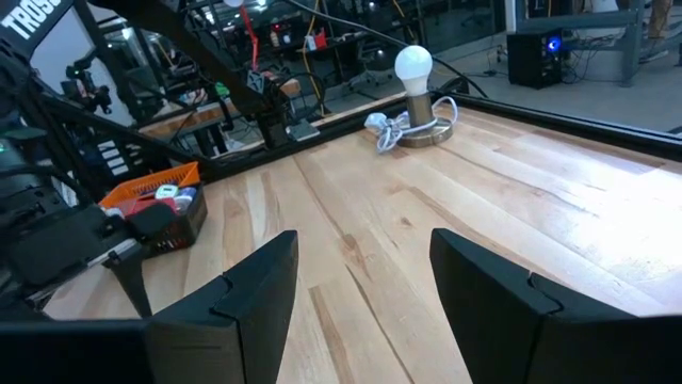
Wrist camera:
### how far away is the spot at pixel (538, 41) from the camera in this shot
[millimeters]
It's 2969 millimeters away.

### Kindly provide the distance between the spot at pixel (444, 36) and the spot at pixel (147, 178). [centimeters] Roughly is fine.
Best guess: 476 centimeters.

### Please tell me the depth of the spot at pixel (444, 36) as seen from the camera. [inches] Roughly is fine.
About 180 inches from the camera.

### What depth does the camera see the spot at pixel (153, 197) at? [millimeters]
The camera is 505 millimeters from the spot at pixel (153, 197).

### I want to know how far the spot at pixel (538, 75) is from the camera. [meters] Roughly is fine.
Close to 3.07 meters.

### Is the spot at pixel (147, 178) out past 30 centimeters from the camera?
yes

